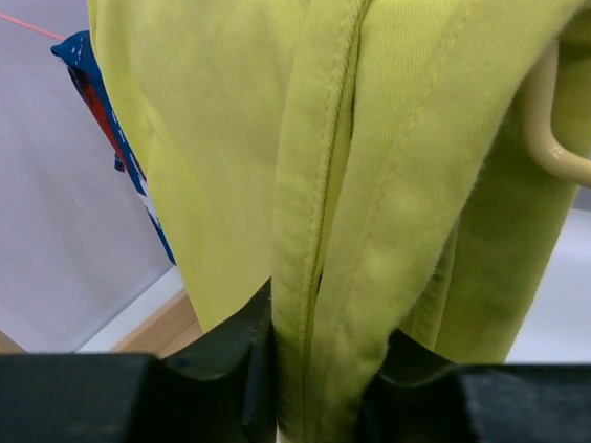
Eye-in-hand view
Q1. Checking: how far is pixel (303, 138) from my camera right now (millimeters)? No need to be exact. Use a full sentence.
A1. Seen from the camera, pixel (303, 138) lies at a depth of 86 mm.

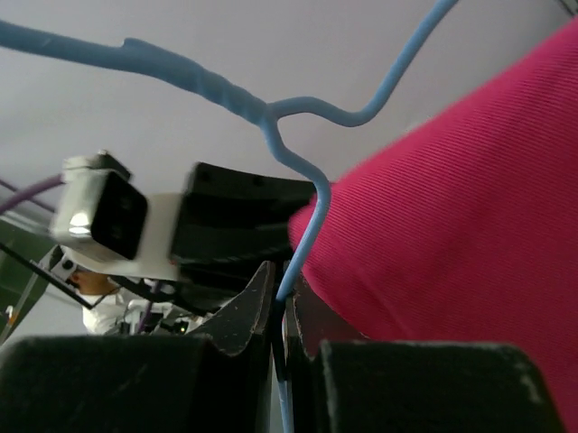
Q2. Checking: how far is pixel (13, 123) from my camera right now (millimeters)? No need to be exact. Use a full sentence.
A2. Seen from the camera, pixel (13, 123) lies at a depth of 693 mm.

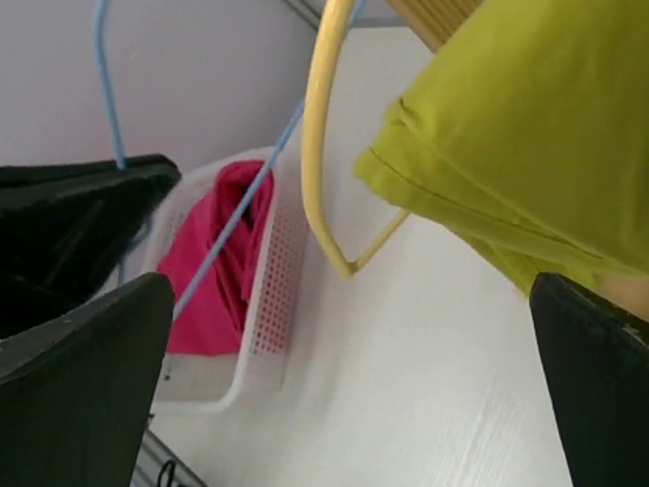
Q3. Checking: how far is pixel (287, 198) from my camera right now (millimeters)? No need to be exact. Use a full sentence.
A3. Seen from the camera, pixel (287, 198) lies at a depth of 806 mm.

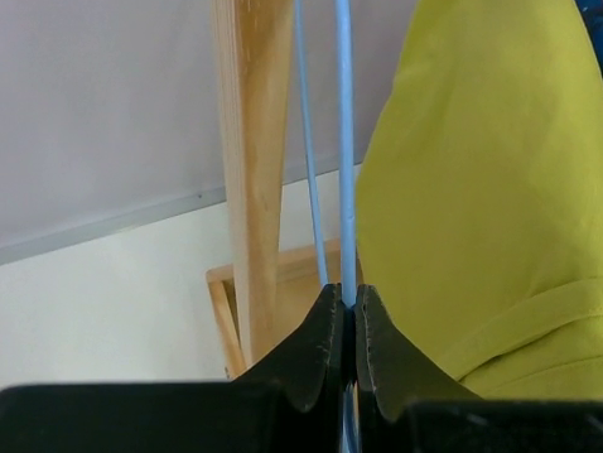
Q4. Checking: how far is pixel (194, 134) from my camera right now (millimeters)? No need to be exact. Use a full sentence.
A4. Seen from the camera, pixel (194, 134) lies at a depth of 565 mm.

